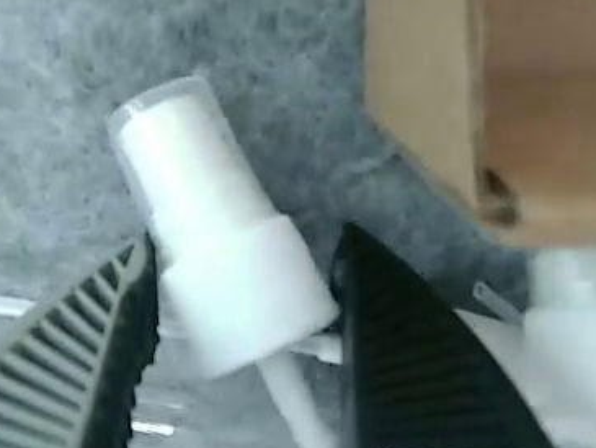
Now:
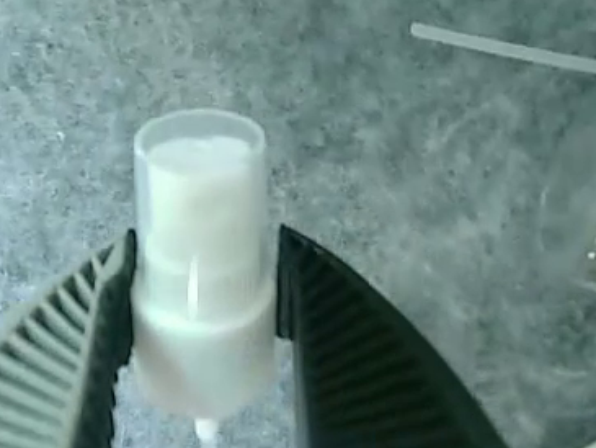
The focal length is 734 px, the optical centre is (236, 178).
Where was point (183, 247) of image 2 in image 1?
moved
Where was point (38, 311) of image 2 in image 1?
on the gripper
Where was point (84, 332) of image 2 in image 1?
on the gripper
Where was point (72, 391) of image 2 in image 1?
on the gripper
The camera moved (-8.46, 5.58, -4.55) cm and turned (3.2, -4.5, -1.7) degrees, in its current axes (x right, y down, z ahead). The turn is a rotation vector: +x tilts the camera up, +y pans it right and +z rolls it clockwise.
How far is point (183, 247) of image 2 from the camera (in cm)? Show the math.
In image 1: it moved, so can't triangulate
Depth by eye ≈ 11.5 cm
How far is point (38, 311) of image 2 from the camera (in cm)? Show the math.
In image 1: it moves with the camera, so can't triangulate
Depth by eye ≈ 10.9 cm
